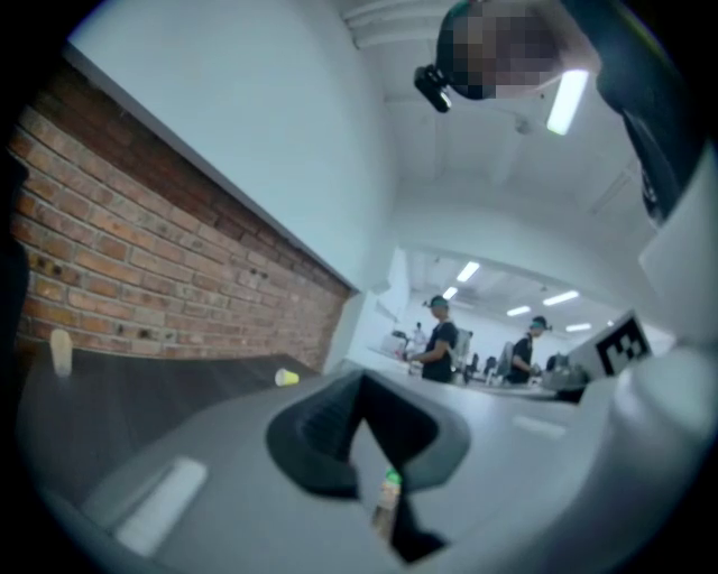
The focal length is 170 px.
**Distance from camera to the spot at [362, 276]: does it exceed 0.88m?**
Yes.

**The spot at [467, 235] vs the spot at [434, 371]: is the first one farther from the camera?**
Yes.

**How far does the spot at [488, 334] lie from the point of view of this shot? Round it.**
5.4m.

**So is the spot at [269, 207] further from the camera than 1m, would you say?**
No.

**Of the spot at [226, 211] and the spot at [331, 292], which sits deeper in the scene?**
That would be the spot at [331, 292].

